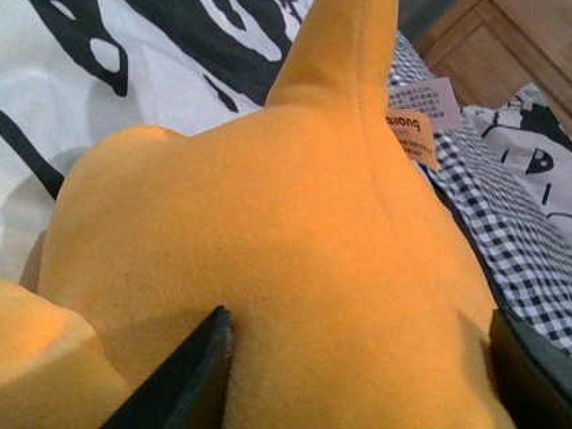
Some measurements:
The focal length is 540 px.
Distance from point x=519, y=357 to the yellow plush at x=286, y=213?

Approximately 5.2 cm.

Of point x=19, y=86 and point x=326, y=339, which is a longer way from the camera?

Point x=19, y=86.

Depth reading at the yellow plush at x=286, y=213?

Approximately 11.3 cm.

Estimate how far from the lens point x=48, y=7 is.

Approximately 26.2 cm.

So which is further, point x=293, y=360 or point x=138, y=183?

Point x=138, y=183.

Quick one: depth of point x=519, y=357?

Approximately 8.5 cm.

